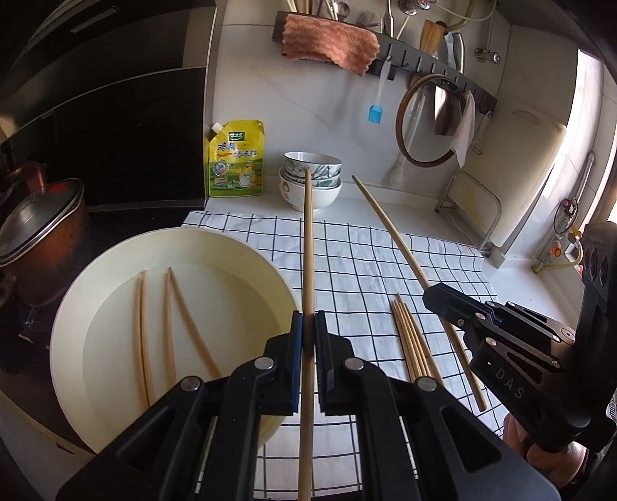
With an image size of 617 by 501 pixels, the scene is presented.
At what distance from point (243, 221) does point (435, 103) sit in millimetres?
531

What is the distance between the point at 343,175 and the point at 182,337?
50.8cm

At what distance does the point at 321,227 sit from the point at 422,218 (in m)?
0.346

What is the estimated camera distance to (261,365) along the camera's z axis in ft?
0.251

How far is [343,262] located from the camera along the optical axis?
40.8 cm

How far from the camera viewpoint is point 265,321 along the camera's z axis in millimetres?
270

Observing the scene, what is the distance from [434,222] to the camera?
60.6cm

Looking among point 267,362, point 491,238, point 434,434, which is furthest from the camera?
point 491,238

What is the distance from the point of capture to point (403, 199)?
0.631 meters

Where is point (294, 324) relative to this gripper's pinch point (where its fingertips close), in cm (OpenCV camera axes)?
(-0.6, -0.4, -2.4)

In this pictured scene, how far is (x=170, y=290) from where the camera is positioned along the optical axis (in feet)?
0.884

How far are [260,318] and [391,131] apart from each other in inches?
20.43

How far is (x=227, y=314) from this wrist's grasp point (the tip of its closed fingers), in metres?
0.171

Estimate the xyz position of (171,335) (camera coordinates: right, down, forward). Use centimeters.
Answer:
(-15.6, 8.7, 22.7)

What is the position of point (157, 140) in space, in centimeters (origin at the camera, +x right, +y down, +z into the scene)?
(-29.8, -23.3, 35.3)

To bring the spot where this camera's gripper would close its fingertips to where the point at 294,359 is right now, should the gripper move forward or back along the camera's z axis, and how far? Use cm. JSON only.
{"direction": "back", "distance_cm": 4.8}

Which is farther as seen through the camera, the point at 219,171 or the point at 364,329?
the point at 219,171

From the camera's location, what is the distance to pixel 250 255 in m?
0.280

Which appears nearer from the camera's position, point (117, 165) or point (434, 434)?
point (434, 434)

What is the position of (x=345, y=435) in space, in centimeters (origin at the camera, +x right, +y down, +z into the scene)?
(4.1, 19.2, 20.2)

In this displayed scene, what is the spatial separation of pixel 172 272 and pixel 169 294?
0.126ft

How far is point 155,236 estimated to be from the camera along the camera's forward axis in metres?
0.267

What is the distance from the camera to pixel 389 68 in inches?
13.50

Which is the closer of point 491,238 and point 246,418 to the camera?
point 246,418

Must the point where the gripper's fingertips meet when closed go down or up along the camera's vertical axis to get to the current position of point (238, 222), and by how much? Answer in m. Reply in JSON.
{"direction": "up", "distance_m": 0.103}

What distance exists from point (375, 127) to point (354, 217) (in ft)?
0.759

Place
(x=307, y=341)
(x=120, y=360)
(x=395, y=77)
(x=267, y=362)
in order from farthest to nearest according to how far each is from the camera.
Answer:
(x=395, y=77) → (x=120, y=360) → (x=307, y=341) → (x=267, y=362)
